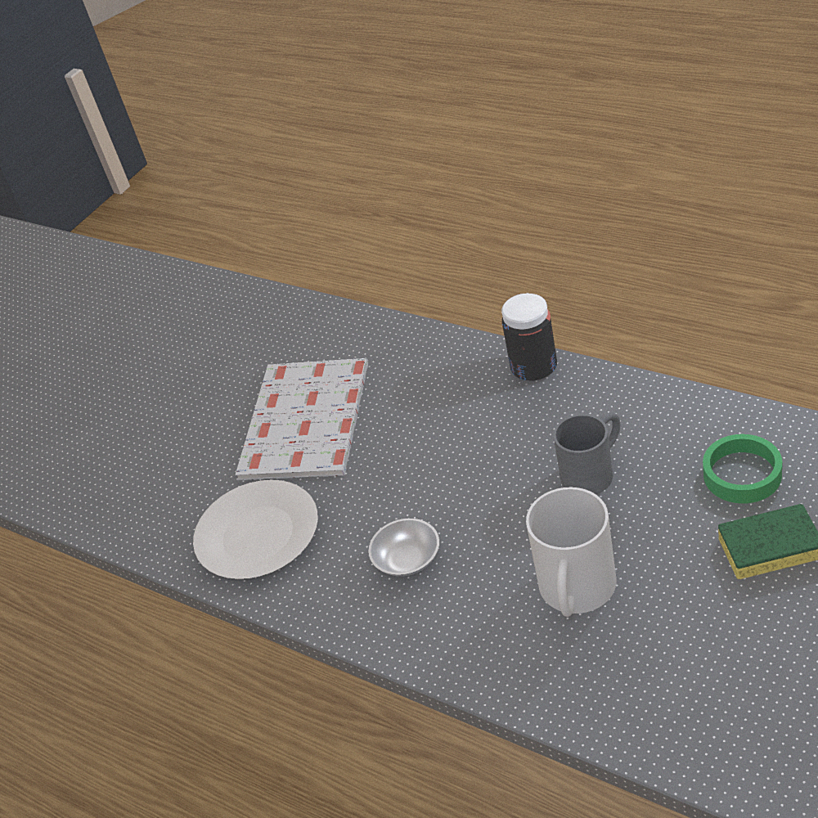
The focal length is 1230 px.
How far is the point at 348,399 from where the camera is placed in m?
1.724

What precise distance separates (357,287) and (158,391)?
1366 mm

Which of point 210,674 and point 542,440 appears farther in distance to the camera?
point 210,674

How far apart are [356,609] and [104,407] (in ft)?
1.926

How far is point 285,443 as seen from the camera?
5.525ft

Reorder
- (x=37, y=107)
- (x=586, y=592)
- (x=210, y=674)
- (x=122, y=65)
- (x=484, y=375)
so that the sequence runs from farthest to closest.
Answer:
1. (x=122, y=65)
2. (x=37, y=107)
3. (x=210, y=674)
4. (x=484, y=375)
5. (x=586, y=592)

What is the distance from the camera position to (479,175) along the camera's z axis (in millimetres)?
3413

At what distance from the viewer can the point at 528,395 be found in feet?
5.499

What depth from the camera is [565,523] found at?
4.683 feet

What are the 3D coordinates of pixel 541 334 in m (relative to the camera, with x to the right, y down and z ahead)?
(0.177, -0.099, 1.638)

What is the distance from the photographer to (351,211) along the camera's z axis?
11.182 ft

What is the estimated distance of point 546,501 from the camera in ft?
4.567

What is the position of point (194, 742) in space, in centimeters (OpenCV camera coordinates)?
(-39.3, 61.1, 225.3)

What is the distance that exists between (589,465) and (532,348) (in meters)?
0.225

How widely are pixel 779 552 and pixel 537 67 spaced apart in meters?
2.691

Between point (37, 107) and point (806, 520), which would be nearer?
point (806, 520)

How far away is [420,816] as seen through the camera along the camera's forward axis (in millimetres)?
2060
